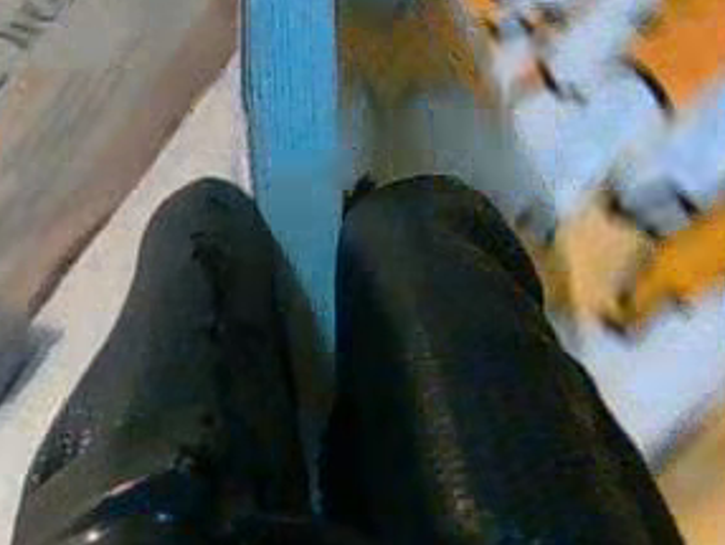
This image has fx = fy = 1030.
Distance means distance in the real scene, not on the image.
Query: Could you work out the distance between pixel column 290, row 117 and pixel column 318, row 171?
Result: 0.6 centimetres.
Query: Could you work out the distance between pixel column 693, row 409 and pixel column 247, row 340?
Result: 32.8 centimetres.
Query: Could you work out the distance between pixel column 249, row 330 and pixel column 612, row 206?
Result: 44.3 centimetres.
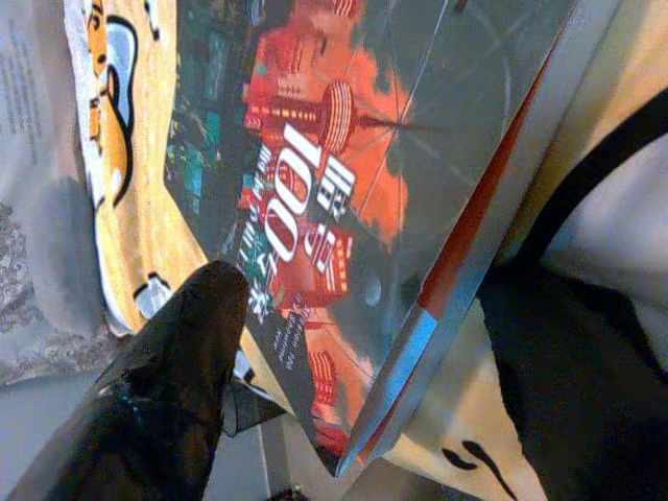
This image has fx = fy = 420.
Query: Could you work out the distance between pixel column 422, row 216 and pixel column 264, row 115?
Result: 8.4 centimetres.
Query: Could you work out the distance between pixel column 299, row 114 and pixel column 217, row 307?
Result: 7.3 centimetres.
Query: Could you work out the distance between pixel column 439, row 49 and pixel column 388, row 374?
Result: 7.7 centimetres.
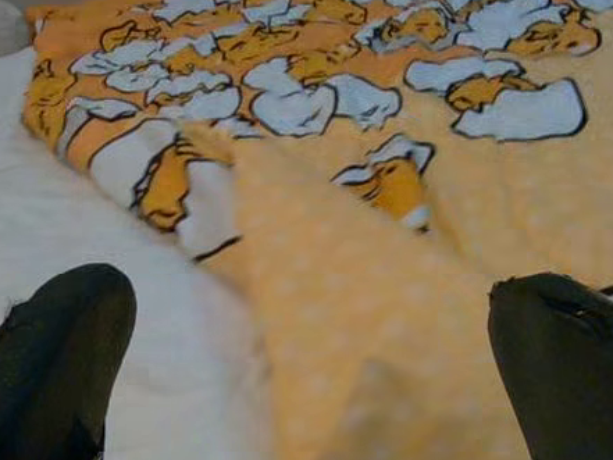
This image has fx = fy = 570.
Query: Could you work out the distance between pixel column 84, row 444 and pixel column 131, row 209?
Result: 48.6 centimetres.
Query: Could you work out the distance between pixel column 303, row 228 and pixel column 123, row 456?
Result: 18.2 centimetres.
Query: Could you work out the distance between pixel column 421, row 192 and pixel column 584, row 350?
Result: 40.7 centimetres.
